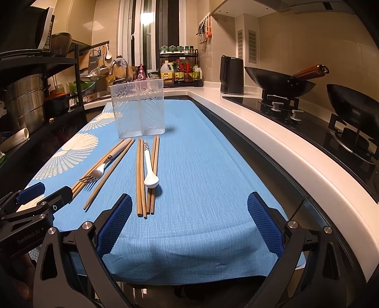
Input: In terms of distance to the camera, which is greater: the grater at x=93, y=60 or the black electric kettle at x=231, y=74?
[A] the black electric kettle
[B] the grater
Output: [B] the grater
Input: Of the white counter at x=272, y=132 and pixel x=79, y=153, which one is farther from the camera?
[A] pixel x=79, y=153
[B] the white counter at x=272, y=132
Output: [A] pixel x=79, y=153
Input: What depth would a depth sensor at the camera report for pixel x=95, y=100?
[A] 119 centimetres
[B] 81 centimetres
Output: [A] 119 centimetres
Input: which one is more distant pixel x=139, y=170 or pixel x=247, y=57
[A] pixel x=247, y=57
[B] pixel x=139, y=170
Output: [A] pixel x=247, y=57
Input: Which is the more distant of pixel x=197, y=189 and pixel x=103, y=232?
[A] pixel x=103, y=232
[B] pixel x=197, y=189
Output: [B] pixel x=197, y=189
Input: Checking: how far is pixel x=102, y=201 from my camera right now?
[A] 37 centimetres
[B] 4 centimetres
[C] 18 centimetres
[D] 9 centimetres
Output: [C] 18 centimetres
